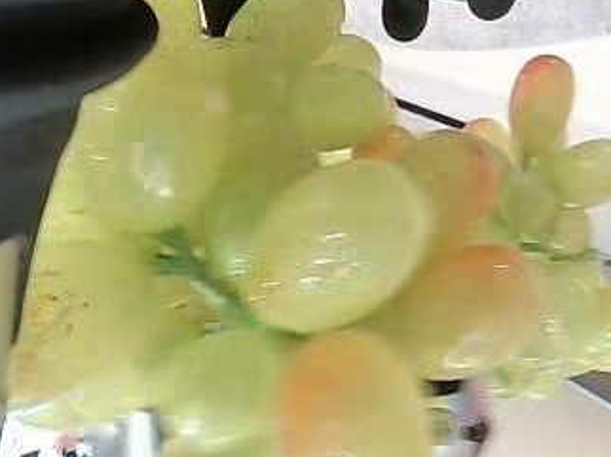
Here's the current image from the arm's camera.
Depth reading at the point at (240,152)? Use centimetres. A rough figure will do. Don't use digits.
Nine centimetres.

Does the point at (416,228) fall at a range of less than 17 centimetres from the camera?
Yes.

camera to the point at (234,256) distance pls
Use centimetres. A rough figure will do. Don't use digits.
Nine centimetres.

Checking: how far is the point at (175,365) from the point at (148,433)? Use centimetres. A rough figure will do. Don't use digits.
Three centimetres.

Let me know the depth of the point at (148,433). Use centimetres. A rough figure will do. Don't use digits.
Twelve centimetres.

Work out how far the point at (46,321) is from the camera's viewpoint. Use centimetres. A rough figure will do. Don't use digits.
Ten centimetres.

